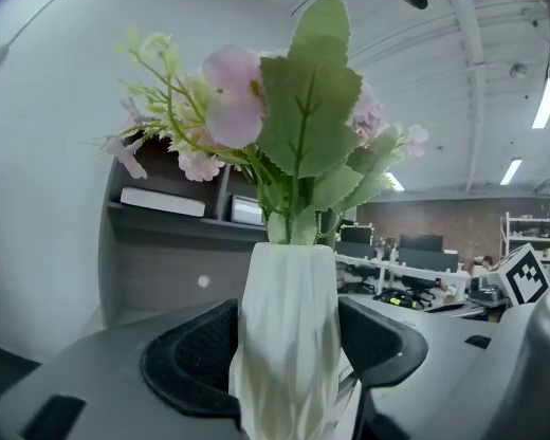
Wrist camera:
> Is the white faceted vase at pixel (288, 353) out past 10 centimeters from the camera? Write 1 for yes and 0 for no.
0
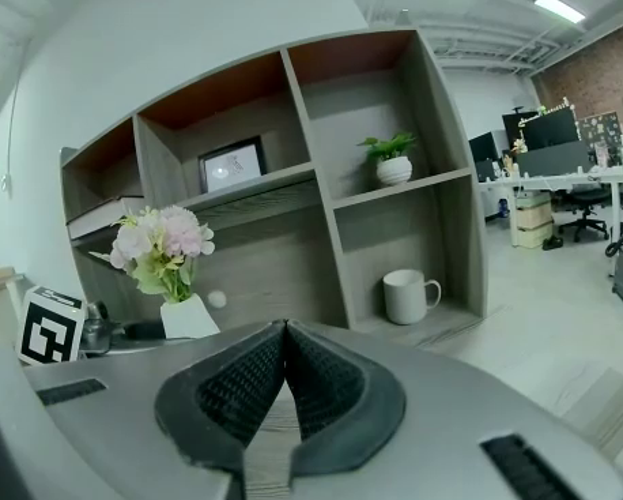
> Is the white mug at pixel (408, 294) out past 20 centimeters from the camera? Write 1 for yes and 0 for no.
1
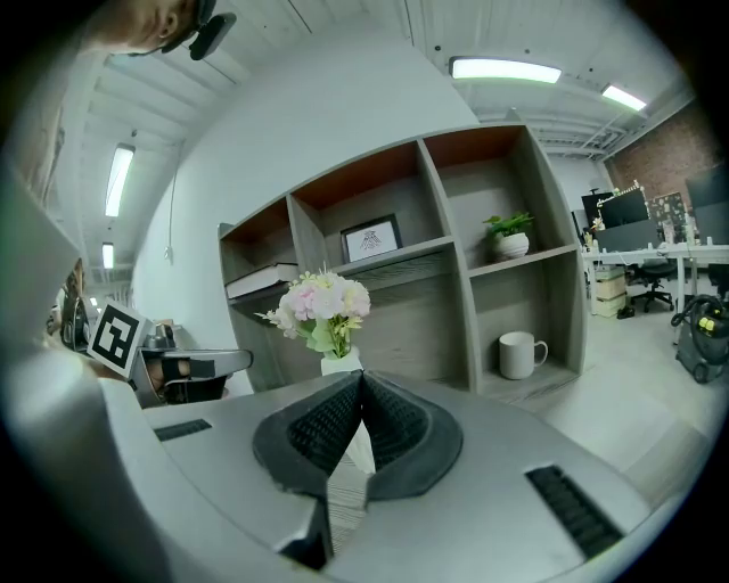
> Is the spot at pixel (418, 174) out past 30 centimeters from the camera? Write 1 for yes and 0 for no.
1
